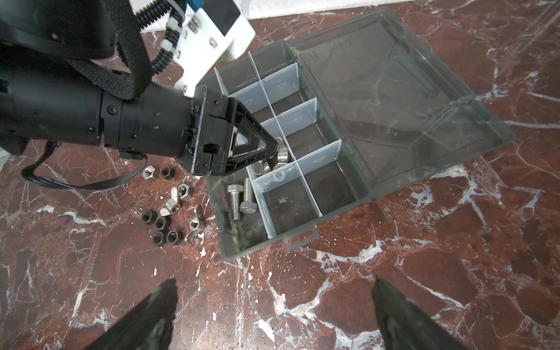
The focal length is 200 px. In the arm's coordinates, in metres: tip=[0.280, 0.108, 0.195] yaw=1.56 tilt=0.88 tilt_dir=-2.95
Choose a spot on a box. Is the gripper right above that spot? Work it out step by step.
Box: at (376, 117)
Where the gripper would land: (303, 272)
Gap right in the picture ≈ 0.129 m
Gap up in the picture ≈ 0.212 m
Picture right, in the arm's axes = (cos(yaw), sin(yaw)) = (cos(1.56), sin(1.56)) = (0.011, 1.000)
Picture up, in the arm's axes = (-sin(yaw), cos(yaw)) = (-1.000, 0.011)
Move = gap right × picture right + gap up × picture up = 0.129 × (0.011, 1.000) + 0.212 × (-1.000, 0.011) = (-0.211, 0.131) m
Target = tip + move = (0.280, 0.108) + (-0.211, 0.131) = (0.069, 0.239) m
Length of the move = √((-0.211)² + 0.131²) = 0.248 m
Lined up (within 0.02 m)? 0.248 ≥ 0.02, so no
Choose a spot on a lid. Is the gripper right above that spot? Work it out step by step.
Lid: at (415, 125)
Where the gripper would land: (303, 272)
Gap right in the picture ≈ 0.179 m
Gap up in the picture ≈ 0.190 m
Picture right, in the arm's axes = (cos(yaw), sin(yaw)) = (cos(1.56), sin(1.56)) = (0.011, 1.000)
Picture up, in the arm's axes = (-sin(yaw), cos(yaw)) = (-1.000, 0.011)
Move = gap right × picture right + gap up × picture up = 0.179 × (0.011, 1.000) + 0.190 × (-1.000, 0.011) = (-0.188, 0.181) m
Target = tip + move = (0.280, 0.108) + (-0.188, 0.181) = (0.092, 0.289) m
Length of the move = √((-0.188)² + 0.181²) = 0.261 m
Lined up (within 0.02 m)? 0.261 ≥ 0.02, so no
